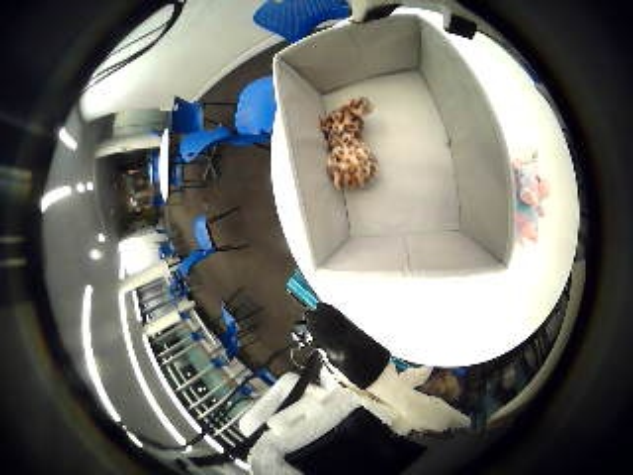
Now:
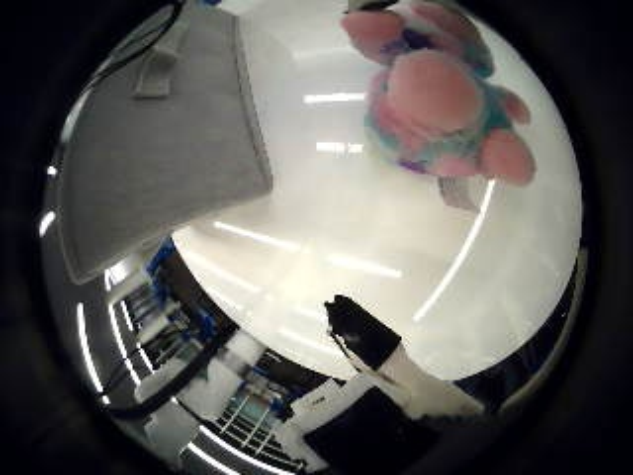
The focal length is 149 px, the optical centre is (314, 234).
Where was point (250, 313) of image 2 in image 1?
[385, 314]
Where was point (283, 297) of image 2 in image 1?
[436, 293]
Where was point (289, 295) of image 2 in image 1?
[441, 291]
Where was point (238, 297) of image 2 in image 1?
[381, 301]
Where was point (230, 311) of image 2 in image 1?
[351, 316]
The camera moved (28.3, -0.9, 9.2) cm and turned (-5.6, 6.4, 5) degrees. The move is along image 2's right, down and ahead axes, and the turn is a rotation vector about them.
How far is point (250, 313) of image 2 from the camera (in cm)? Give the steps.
Same point in image 1: (385, 314)
Lens distortion: too large to triangulate
Estimated depth ~ 26.6 cm
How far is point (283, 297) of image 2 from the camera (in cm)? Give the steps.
Same point in image 1: (436, 293)
Lens distortion: too large to triangulate
Estimated depth ~ 19.6 cm
